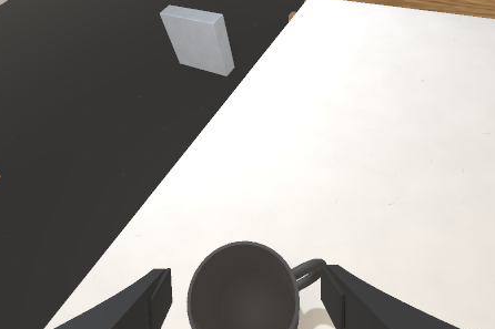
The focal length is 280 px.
> Measure the sideways offset of the mug located at (246, 301) from the jaws. (in metres)
Right: 0.003 meters.
> How far would my fingertips travel in a straight line to get to the spot at pixel (251, 288)? (in metres)
0.219 meters.
> How close are the fingertips to the spot at pixel (374, 132), distance-wise? (in metres)
0.366 meters.
> whats the distance gripper tips -> the spot at pixel (309, 237)
(in metres)
0.242 meters.
> what is distance of the mug located at (246, 301) to the camera
(in metres)
0.317 meters.
> How much up or down, in end-effector terms, separates the jaws' aim from the mug located at (246, 301)? (in metres)
Down: 0.115 meters.
